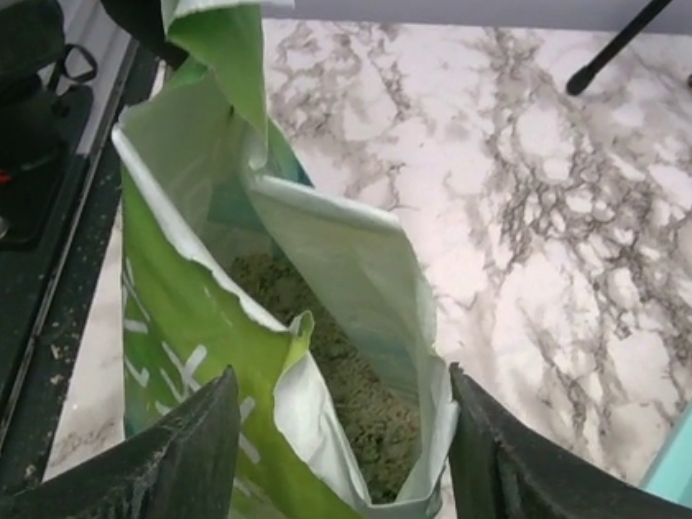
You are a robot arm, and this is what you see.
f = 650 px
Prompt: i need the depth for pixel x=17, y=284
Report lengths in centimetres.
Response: 43.3 cm

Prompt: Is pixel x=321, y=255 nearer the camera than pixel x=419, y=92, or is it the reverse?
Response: pixel x=321, y=255

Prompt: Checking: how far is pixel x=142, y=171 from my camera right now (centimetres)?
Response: 16.4 cm

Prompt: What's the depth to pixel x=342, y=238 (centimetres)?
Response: 15.4 cm

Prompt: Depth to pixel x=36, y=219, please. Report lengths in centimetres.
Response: 46.7 cm

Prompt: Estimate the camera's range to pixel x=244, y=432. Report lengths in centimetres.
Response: 14.8 cm

